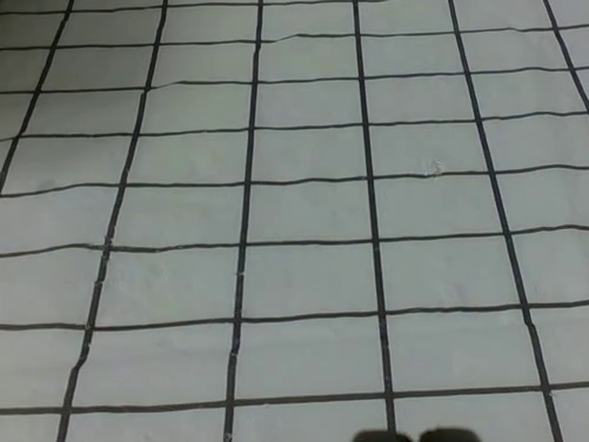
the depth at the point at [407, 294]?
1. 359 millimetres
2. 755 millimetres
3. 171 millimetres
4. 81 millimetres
1. 359 millimetres
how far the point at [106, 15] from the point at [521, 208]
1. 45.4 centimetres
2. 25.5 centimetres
2. 25.5 centimetres
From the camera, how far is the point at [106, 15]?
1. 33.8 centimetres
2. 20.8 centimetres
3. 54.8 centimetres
3. 54.8 centimetres
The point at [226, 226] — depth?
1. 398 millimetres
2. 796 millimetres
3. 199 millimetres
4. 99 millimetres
1. 398 millimetres
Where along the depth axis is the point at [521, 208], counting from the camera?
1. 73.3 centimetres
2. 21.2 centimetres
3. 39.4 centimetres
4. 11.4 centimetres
3. 39.4 centimetres
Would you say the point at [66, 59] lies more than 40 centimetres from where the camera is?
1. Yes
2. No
1. Yes
